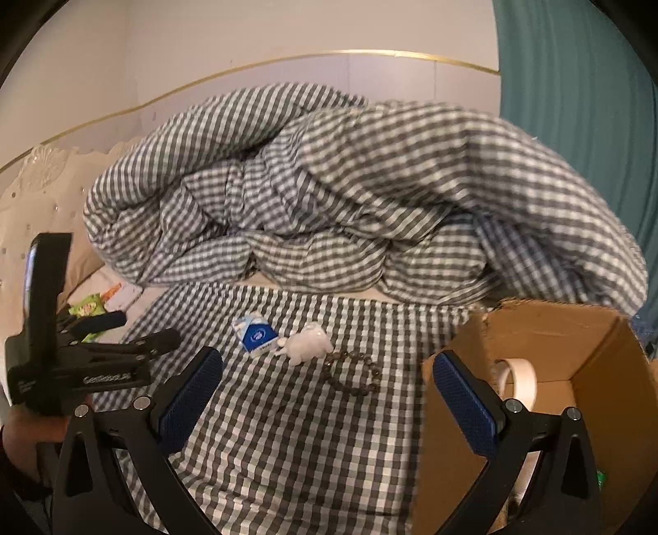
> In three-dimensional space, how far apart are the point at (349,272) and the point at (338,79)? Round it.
101 centimeters
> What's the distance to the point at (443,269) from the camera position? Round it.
38 centimeters
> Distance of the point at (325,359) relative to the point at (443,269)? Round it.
23 centimeters
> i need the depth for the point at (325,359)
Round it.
35 centimeters
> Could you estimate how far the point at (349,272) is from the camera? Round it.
43 centimeters
